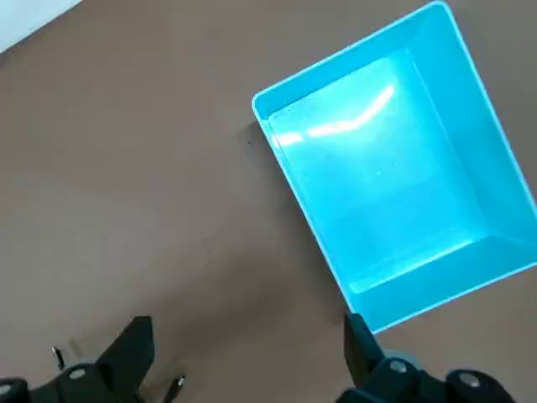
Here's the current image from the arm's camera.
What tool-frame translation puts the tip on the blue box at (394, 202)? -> It needs 7.5 inches right, 0.7 inches up and 12.7 inches forward.
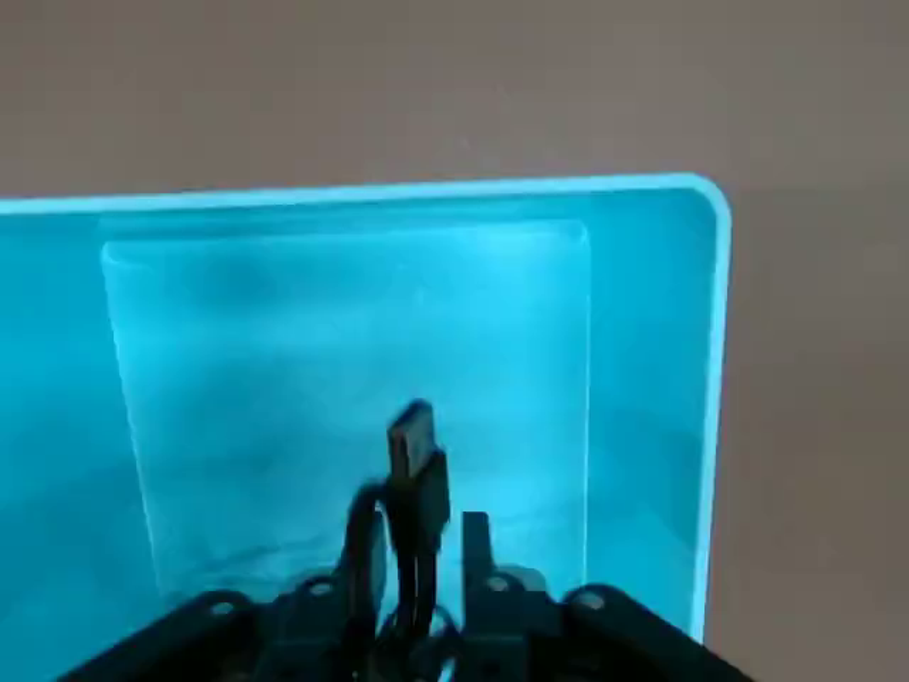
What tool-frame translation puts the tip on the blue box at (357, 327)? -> It needs 1.5 inches left, 2.0 inches up and 4.0 inches forward.
